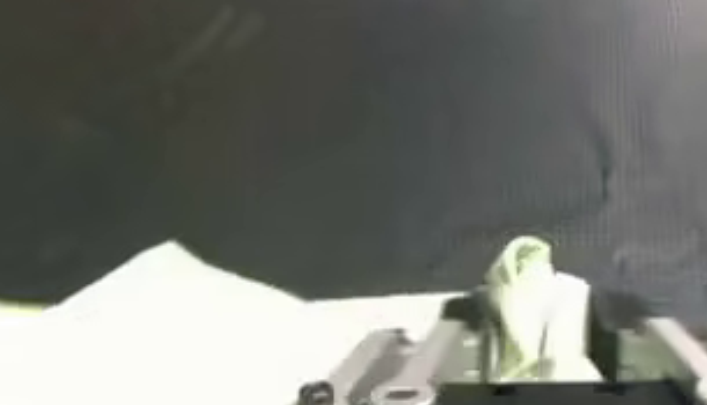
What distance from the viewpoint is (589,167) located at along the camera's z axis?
0.869 feet

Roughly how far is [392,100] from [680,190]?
0.12 m

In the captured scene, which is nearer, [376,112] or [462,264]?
[462,264]

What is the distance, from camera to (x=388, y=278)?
25.1 centimetres

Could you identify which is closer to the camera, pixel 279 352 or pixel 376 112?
pixel 279 352

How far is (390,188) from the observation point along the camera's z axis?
27.9 centimetres

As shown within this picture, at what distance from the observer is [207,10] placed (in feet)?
1.27

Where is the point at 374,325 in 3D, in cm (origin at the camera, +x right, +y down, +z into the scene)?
(0.8, 4.0, 25.6)

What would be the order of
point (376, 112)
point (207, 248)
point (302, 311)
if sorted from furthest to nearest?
point (376, 112) → point (207, 248) → point (302, 311)

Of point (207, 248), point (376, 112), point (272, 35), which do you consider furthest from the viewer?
point (272, 35)

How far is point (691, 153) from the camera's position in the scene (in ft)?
0.85

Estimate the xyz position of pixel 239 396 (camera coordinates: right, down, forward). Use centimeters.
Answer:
(-3.4, 6.0, 25.6)

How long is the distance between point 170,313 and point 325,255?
0.05 m

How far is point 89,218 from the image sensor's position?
0.30 m

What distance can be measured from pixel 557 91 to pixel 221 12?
0.17 m

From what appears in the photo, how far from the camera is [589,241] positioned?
243 mm

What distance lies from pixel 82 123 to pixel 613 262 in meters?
0.23

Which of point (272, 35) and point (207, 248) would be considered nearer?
point (207, 248)

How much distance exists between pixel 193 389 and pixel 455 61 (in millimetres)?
167

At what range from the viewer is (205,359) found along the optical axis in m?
0.24

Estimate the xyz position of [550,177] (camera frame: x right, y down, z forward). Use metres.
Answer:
(0.070, -0.009, 0.266)

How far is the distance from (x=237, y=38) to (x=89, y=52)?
0.07 meters

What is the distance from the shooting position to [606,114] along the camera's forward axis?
28.2 cm
